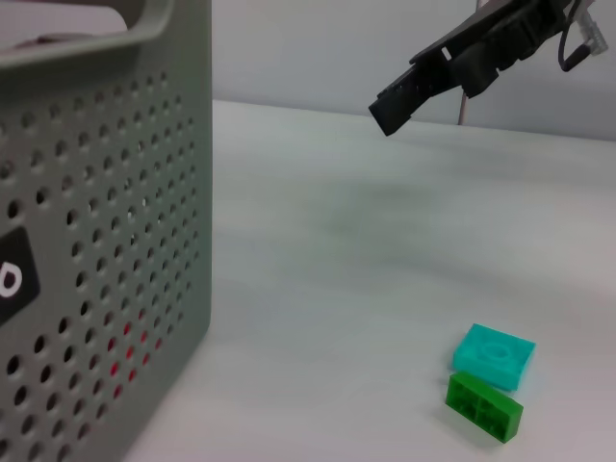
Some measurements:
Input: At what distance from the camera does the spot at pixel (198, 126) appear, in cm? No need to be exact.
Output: 25
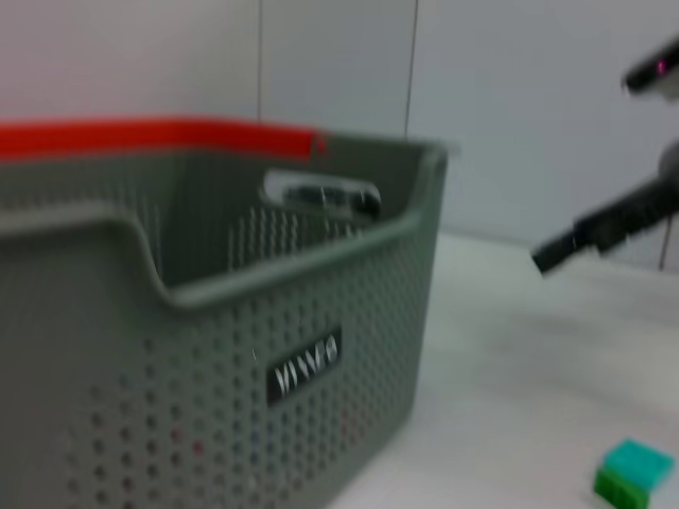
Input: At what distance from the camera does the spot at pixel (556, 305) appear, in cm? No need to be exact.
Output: 69
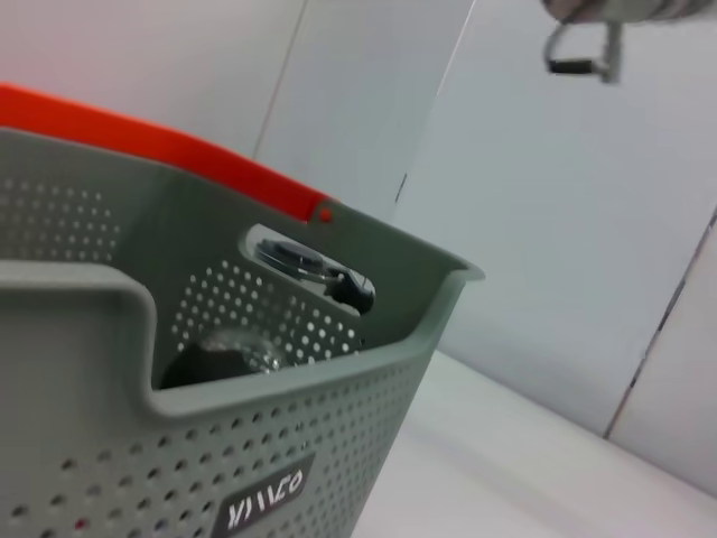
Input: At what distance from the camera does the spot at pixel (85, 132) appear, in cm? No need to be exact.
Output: 42
